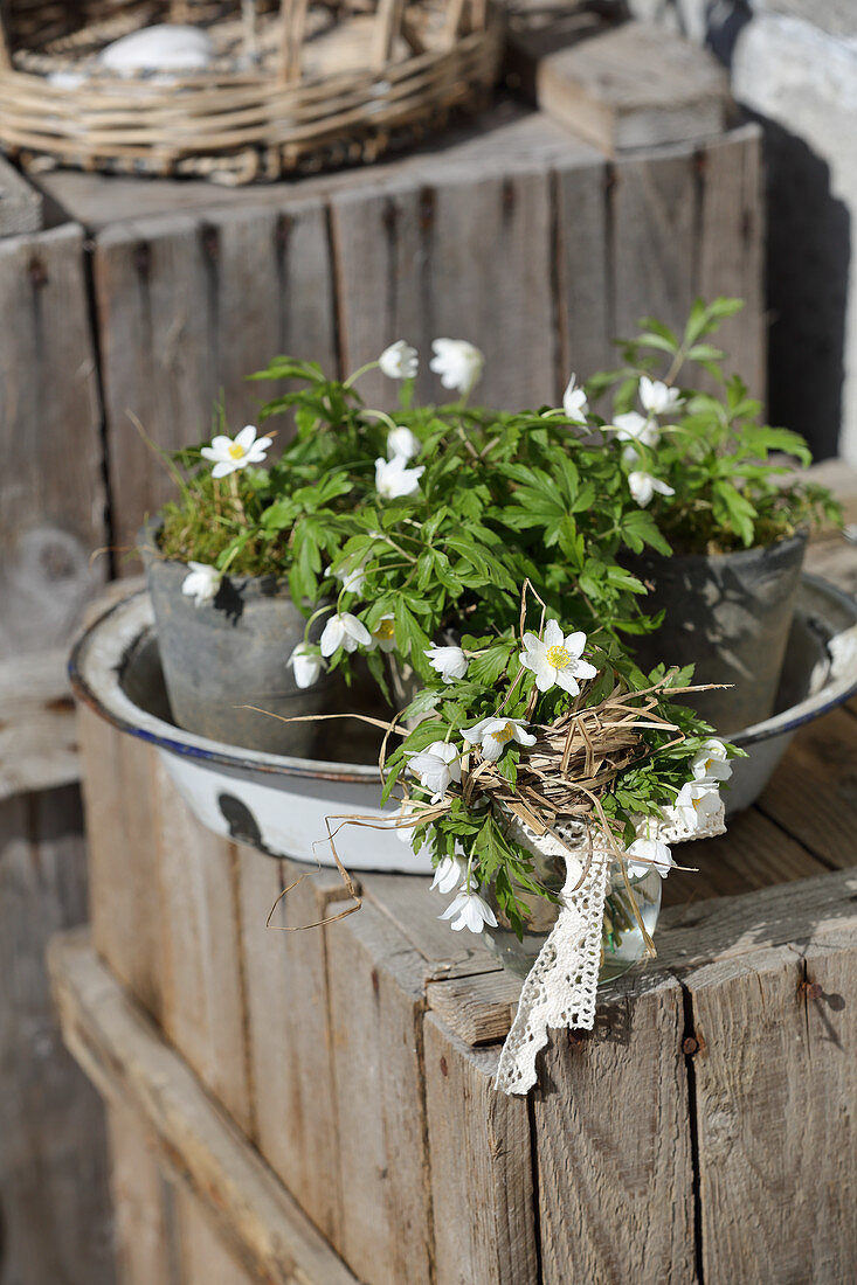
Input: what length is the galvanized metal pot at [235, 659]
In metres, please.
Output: Looks like 0.14 m.
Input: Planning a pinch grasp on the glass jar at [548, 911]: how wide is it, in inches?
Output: Something like 3 in.
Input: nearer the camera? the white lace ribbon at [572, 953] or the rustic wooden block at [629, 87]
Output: Looks like the white lace ribbon.
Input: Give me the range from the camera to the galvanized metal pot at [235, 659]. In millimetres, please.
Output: Approximately 1086 mm.
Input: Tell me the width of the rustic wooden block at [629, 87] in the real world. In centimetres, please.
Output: Around 10 cm across.
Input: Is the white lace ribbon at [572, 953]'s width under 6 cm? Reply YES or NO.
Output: YES.
